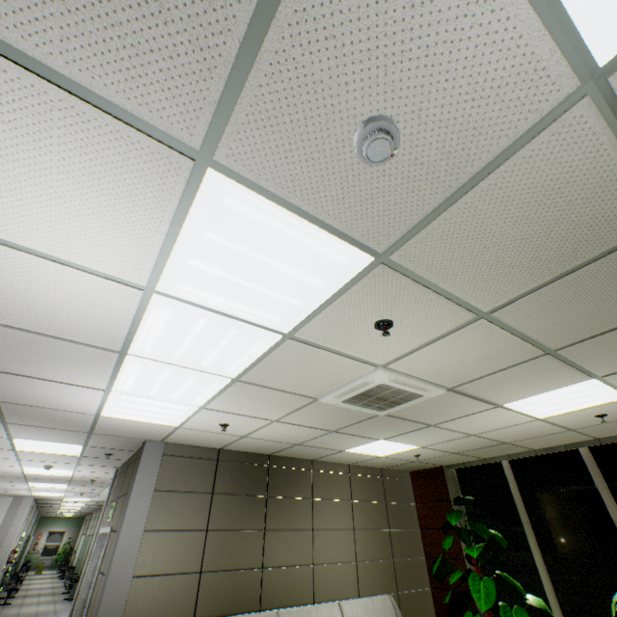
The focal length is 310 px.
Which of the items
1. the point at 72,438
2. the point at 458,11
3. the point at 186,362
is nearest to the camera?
the point at 458,11

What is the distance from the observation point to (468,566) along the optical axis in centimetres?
606

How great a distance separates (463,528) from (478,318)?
5.85 m

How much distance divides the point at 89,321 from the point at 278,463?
16.0ft

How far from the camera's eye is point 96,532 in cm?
633

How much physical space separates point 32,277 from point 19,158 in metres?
0.84

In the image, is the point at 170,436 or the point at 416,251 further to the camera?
the point at 170,436

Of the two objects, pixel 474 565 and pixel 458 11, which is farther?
pixel 474 565

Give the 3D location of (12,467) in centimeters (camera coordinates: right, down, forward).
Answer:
(-655, 350, 681)

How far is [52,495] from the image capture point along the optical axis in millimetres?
11609

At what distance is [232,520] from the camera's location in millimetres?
5070

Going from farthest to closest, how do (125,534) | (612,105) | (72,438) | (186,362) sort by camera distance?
1. (72,438)
2. (125,534)
3. (186,362)
4. (612,105)

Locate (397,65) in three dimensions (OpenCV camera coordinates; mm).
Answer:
(290, -791, 1002)

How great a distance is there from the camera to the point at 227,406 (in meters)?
3.68

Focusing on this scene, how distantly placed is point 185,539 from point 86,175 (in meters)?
5.26

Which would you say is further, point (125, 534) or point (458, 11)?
point (125, 534)

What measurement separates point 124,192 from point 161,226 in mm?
207

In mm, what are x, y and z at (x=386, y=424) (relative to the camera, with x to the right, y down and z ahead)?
(1098, 1643, 4363)

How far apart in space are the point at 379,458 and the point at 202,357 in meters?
5.15

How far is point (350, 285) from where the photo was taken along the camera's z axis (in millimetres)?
1919

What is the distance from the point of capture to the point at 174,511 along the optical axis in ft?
15.4

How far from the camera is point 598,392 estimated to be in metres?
3.42

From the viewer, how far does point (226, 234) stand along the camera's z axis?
5.14 feet
